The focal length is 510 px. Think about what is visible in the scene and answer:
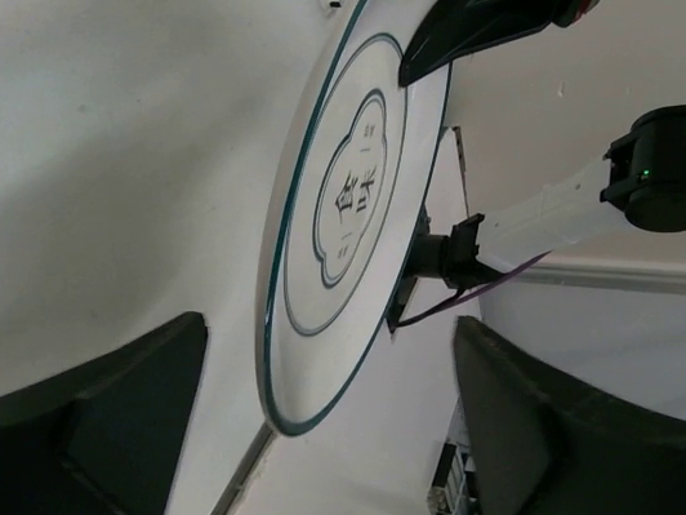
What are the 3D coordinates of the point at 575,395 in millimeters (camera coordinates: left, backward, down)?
(-40, -85, 24)

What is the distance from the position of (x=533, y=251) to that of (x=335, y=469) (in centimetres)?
33.7

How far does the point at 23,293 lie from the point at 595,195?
0.454 meters

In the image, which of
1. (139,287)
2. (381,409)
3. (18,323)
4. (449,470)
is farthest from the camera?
(449,470)

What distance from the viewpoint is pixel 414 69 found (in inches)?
8.07

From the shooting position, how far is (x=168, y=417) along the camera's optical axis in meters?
0.118

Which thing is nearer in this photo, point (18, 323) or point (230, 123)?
point (18, 323)

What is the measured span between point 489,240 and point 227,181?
33.1 centimetres

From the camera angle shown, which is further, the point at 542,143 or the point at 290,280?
the point at 542,143

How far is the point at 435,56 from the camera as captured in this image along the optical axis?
0.209m

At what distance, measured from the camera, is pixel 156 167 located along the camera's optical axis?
0.343m

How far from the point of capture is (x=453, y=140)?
35.72 inches

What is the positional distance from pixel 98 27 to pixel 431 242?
49.1 centimetres

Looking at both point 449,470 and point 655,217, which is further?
point 449,470

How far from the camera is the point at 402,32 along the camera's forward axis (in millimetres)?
190

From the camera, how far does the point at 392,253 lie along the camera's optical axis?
0.856 ft

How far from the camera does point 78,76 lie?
290mm

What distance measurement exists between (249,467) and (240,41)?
36.4 cm

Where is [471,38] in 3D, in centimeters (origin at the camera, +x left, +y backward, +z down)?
(-5.5, -21.7, -9.4)

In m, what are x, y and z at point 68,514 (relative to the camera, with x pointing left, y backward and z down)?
(0.042, -0.077, 0.040)

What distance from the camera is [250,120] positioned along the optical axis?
0.427 m

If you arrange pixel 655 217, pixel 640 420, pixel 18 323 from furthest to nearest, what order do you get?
pixel 655 217, pixel 18 323, pixel 640 420

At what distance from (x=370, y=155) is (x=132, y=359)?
13.1 cm
